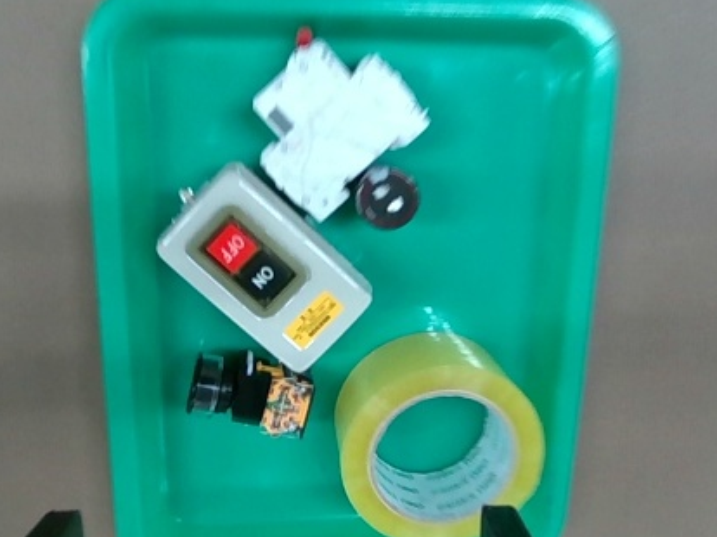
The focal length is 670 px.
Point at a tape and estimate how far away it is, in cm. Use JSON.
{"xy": [423, 510], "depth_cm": 38.1}
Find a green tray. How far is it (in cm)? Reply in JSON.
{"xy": [220, 503], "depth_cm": 41.0}
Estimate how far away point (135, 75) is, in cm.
33.0
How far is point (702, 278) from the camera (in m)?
0.401
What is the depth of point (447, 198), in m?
0.371
